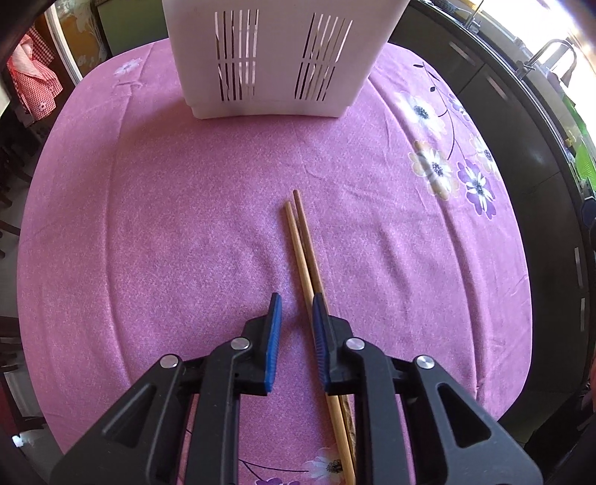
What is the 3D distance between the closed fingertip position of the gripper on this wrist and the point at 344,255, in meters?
0.045

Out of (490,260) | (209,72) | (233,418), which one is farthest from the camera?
(490,260)

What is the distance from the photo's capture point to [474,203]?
0.184m

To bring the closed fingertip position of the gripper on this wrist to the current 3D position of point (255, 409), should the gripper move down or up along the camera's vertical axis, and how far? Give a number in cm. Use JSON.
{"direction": "down", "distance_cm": 6.7}

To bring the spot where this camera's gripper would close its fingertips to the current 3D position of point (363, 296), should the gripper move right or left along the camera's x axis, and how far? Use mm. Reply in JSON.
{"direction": "right", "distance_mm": 44}

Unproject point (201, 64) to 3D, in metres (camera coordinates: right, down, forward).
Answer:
(-0.060, -0.114, 0.103)

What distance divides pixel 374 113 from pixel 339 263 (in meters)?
0.154

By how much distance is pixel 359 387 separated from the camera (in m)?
0.063

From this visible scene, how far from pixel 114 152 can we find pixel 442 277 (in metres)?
0.293

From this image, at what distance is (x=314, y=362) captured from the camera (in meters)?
0.126

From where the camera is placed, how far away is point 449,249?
0.163 metres

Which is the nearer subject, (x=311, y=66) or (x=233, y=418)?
(x=233, y=418)

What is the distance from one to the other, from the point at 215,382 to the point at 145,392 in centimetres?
2.5

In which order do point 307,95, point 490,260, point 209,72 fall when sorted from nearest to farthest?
point 209,72, point 307,95, point 490,260

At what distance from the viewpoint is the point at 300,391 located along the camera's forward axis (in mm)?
120

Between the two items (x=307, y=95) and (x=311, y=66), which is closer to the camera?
(x=311, y=66)

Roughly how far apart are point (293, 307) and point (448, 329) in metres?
0.128

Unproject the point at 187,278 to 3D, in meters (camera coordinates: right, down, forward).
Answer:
(-0.066, 0.021, 0.127)

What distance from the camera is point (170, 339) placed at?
0.116 m

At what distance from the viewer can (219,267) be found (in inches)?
5.21

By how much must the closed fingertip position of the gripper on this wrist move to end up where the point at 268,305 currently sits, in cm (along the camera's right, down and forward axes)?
(-1.6, 0.1, 0.1)

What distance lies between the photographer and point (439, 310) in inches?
5.81

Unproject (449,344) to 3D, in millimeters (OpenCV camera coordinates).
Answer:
(124, 80, 142)

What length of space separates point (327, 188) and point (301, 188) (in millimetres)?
19

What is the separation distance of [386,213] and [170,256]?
152 mm

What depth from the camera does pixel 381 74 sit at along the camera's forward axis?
215 mm

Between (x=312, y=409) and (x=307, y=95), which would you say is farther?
(x=307, y=95)
